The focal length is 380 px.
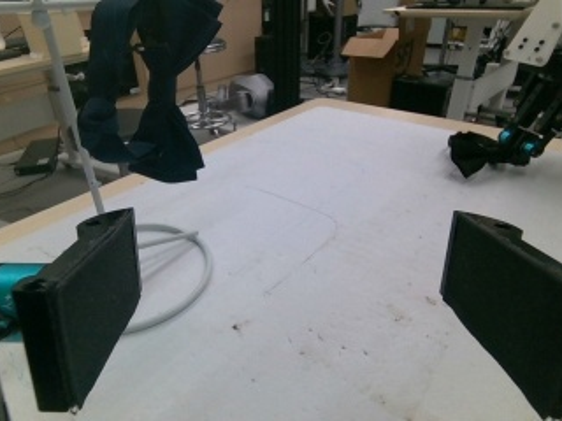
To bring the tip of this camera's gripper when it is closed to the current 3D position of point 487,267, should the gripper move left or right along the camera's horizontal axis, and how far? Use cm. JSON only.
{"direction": "right", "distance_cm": 4.3}

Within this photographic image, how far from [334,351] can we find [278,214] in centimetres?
17.2

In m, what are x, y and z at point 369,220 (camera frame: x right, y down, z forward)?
(0.087, 0.010, 0.386)

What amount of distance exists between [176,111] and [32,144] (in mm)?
2393

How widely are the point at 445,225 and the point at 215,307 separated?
0.235 m

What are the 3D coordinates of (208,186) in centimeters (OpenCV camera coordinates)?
(-8.7, -2.8, 44.7)

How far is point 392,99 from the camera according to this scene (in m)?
2.305

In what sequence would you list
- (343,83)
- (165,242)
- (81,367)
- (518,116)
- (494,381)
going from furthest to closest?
(343,83) > (518,116) > (165,242) > (494,381) > (81,367)

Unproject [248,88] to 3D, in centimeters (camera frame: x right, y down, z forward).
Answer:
(-21.0, -77.4, 240.8)

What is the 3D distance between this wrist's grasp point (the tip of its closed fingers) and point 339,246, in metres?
0.241

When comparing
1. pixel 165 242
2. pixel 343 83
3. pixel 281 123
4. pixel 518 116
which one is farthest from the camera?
pixel 343 83

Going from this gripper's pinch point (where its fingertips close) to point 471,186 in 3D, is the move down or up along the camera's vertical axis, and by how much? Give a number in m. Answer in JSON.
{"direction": "up", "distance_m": 0.034}

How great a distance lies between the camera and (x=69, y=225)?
37.7 centimetres

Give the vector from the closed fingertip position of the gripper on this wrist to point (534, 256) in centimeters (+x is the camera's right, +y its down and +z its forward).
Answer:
(4.5, 0.1, -4.1)

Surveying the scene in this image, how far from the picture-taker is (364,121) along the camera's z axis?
64.1cm

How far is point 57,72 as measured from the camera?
0.224 metres

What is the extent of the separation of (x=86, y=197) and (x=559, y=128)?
0.545 meters

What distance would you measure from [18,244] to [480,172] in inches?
20.35

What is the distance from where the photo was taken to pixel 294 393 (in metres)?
0.226

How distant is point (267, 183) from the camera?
45.5 cm

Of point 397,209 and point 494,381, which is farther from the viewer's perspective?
point 397,209

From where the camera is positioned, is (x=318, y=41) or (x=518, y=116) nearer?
(x=518, y=116)

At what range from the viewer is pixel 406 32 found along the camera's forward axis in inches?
89.34

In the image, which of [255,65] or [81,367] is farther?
[255,65]

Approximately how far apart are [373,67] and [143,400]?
234.9 cm

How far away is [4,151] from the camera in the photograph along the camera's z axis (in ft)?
7.012

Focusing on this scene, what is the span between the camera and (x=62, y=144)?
2.141 metres
